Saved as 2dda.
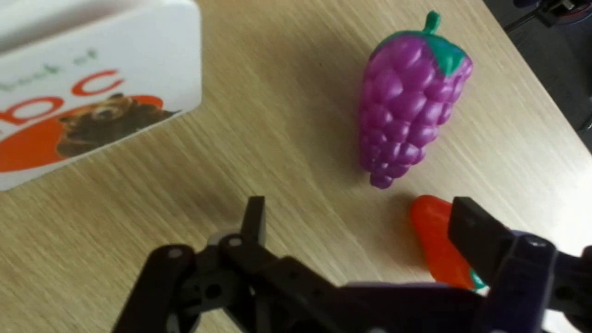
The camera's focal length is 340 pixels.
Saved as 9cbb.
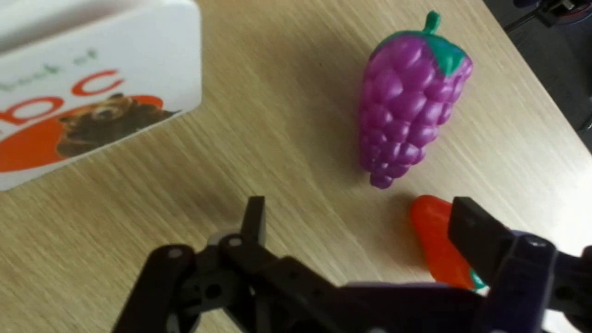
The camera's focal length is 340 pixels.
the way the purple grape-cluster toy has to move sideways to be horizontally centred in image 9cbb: left.
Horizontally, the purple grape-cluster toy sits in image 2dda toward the right.
